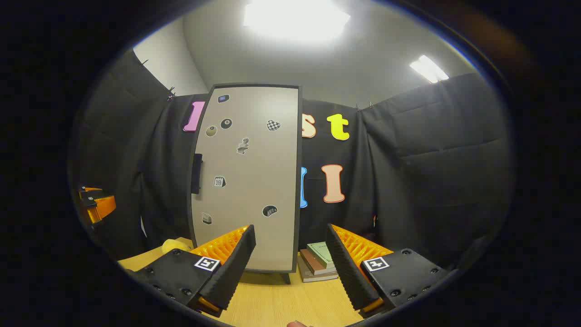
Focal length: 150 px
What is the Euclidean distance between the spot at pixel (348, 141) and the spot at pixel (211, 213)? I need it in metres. 1.161
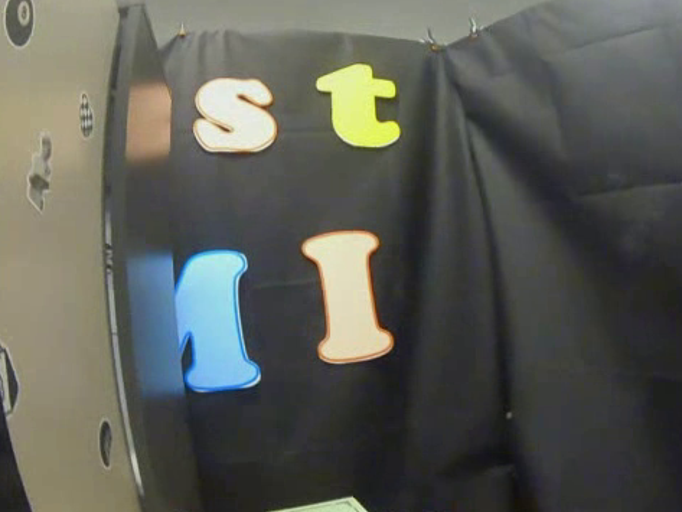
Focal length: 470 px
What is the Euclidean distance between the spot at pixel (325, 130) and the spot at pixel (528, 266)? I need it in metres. 0.533
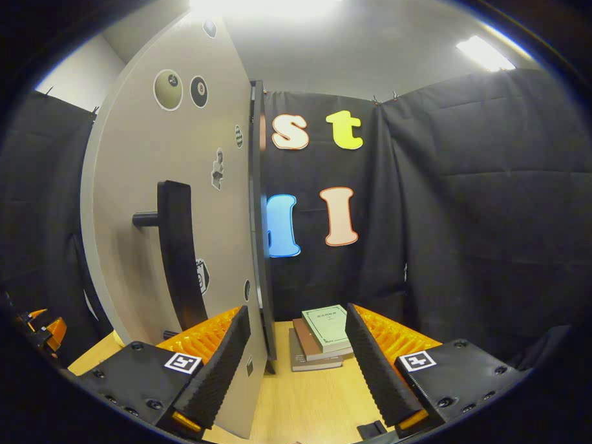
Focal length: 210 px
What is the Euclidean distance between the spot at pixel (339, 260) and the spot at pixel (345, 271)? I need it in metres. 0.072
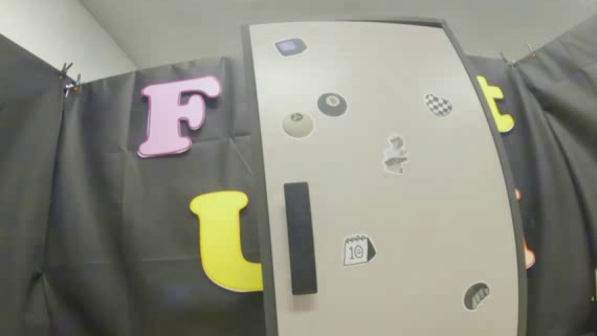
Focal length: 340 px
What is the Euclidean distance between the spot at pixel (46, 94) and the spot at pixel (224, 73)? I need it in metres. 0.700
